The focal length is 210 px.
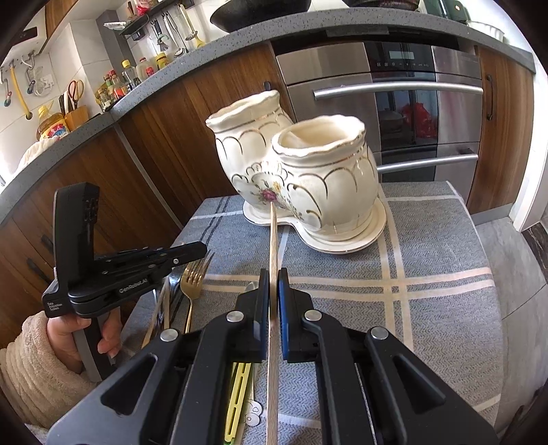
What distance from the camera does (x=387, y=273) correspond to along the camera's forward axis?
174 mm

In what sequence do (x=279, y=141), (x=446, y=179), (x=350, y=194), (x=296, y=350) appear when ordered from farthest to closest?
(x=446, y=179), (x=279, y=141), (x=350, y=194), (x=296, y=350)

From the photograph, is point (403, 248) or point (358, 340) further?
point (403, 248)

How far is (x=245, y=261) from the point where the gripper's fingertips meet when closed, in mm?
119

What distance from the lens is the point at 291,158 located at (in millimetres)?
148

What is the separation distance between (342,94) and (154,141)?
1.605 ft

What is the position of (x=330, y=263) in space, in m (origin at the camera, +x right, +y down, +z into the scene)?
(0.059, 0.039, 0.204)

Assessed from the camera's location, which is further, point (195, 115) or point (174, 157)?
point (174, 157)

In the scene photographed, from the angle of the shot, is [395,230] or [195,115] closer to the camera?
[395,230]

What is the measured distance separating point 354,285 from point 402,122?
18.18 inches

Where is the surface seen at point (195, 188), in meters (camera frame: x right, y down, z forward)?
(-0.225, -0.107, 0.595)

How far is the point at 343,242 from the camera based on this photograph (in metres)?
0.19

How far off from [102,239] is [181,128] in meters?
0.34

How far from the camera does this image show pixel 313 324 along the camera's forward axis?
0.07 meters

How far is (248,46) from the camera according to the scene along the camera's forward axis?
1.066 feet

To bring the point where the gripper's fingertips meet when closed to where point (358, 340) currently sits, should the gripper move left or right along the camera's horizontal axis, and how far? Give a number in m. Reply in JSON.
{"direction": "right", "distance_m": 0.031}

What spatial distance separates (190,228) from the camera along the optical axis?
338 mm

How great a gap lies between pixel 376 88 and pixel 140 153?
25.09 inches

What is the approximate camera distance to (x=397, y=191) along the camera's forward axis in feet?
0.80

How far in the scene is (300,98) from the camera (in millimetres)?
406

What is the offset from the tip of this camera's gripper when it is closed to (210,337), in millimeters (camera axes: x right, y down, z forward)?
(-22, 1, -68)

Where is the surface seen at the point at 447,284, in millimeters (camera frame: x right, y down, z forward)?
(162, 56, 137)

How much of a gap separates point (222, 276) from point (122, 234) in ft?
1.30

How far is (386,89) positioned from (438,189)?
0.26 metres

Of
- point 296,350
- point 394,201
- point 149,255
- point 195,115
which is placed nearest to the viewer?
point 296,350

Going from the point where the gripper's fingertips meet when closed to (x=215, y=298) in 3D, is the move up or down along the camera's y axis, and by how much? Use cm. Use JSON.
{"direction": "down", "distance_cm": 4.5}

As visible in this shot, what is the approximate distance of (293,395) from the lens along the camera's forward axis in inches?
4.82
